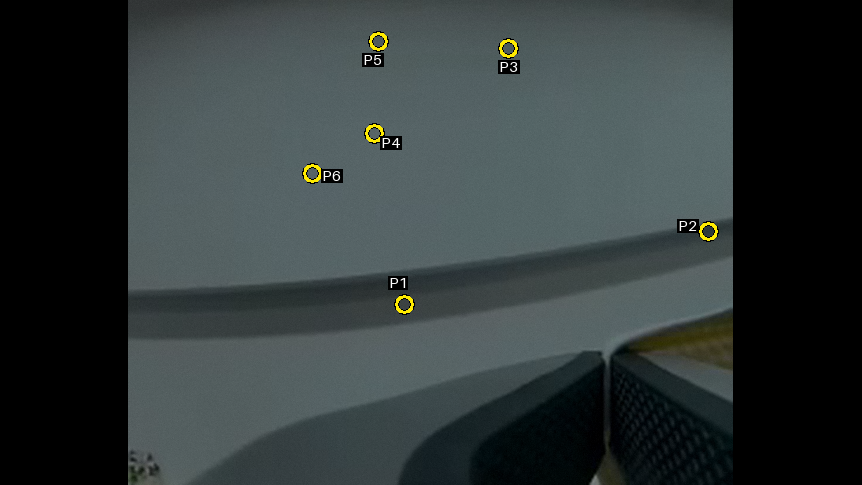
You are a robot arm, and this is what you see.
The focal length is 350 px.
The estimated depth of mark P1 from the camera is 1.36m.
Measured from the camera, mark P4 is 1.39m away.
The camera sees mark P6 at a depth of 1.37m.
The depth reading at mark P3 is 1.42m.
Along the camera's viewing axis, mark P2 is 1.23m out.
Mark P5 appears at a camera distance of 1.49m.
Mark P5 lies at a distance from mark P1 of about 1.08m.
